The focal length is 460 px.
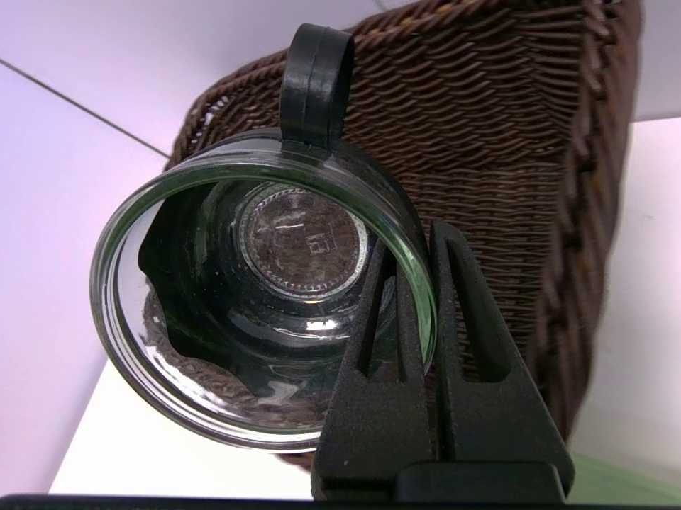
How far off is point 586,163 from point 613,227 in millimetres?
20

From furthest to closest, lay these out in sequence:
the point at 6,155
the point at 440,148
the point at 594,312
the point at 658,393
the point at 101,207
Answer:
1. the point at 101,207
2. the point at 6,155
3. the point at 440,148
4. the point at 658,393
5. the point at 594,312

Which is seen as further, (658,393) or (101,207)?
(101,207)

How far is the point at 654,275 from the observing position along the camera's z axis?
0.648ft

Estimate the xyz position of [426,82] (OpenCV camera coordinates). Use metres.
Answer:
(0.045, -0.089, 0.235)

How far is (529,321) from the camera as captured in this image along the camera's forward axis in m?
0.210

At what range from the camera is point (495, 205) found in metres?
0.252

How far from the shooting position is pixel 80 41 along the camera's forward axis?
14.96 inches

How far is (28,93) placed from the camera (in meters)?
0.471

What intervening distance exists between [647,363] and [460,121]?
0.150m

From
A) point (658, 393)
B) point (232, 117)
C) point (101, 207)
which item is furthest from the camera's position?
point (101, 207)

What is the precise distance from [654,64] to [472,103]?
83mm

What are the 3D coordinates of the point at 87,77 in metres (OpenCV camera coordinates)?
(-0.231, -0.164, 0.440)

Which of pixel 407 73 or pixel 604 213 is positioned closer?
pixel 604 213

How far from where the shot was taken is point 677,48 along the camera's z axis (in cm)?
18.7

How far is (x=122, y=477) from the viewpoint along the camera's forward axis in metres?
0.415

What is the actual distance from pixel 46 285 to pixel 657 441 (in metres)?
0.541

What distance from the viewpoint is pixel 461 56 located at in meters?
0.212

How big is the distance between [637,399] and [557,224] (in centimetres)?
11.0

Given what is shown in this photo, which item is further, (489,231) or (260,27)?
(260,27)

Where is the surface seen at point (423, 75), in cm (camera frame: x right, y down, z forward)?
(4.2, -9.1, 23.1)

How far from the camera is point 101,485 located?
433mm
